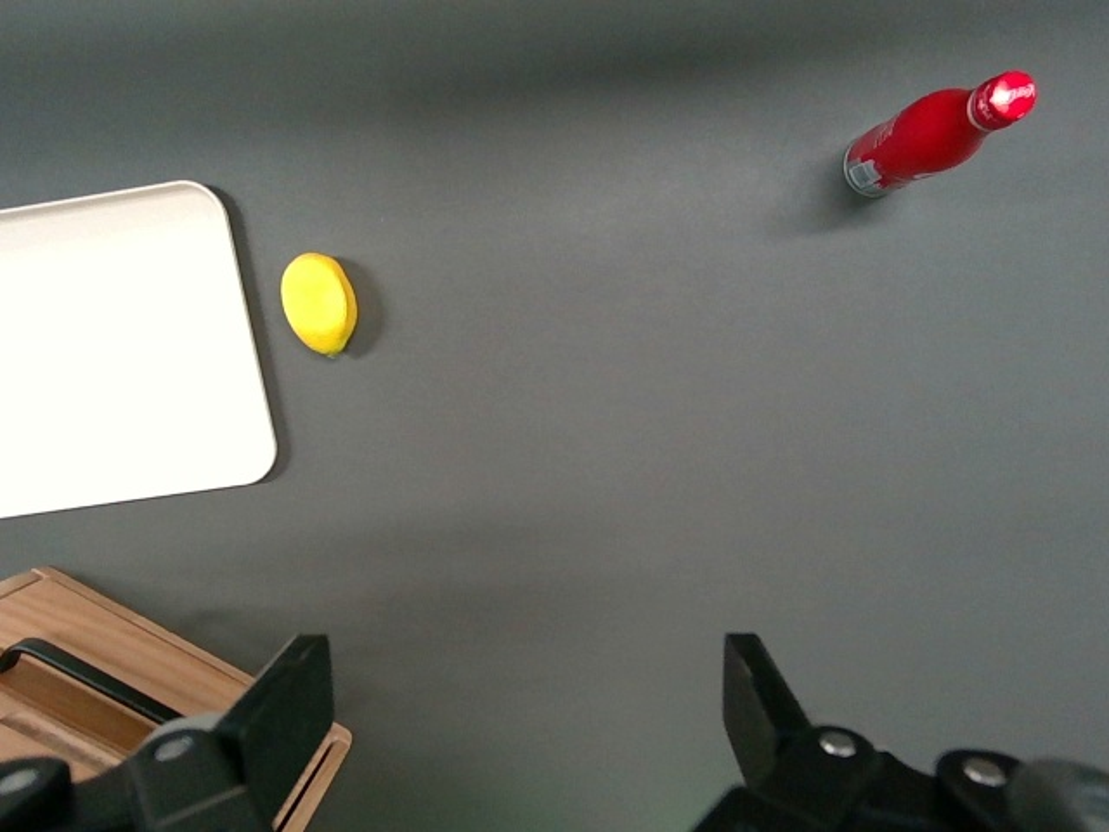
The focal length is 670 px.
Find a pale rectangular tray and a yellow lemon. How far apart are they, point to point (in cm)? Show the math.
Pale rectangular tray: at (132, 390), depth: about 60.6 cm
Yellow lemon: at (317, 295), depth: about 55.5 cm
Offset in the image plane: about 20.5 cm
Depth offset = 60.6 - 55.5 = 5.1 cm
Distance = sqrt(offset in the image plane^2 + depth offset^2) = sqrt(20.5^2 + 5.1^2) = 21.1 cm
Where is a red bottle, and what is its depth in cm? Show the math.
Position in the image: (941, 129)
Opposite edges: (923, 97), (957, 164)
Apparent span = sqrt((957 - 923)^2 + (164 - 97)^2) = 75 px
Physical span: about 5.1 cm
Distance = focal length * physical span / apparent span = 670 * 5.1 / 75 = 45.6 cm
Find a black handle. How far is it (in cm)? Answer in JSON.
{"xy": [37, 649], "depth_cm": 52.2}
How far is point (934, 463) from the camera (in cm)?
60.2
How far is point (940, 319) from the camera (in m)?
0.582
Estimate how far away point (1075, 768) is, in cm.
10.2
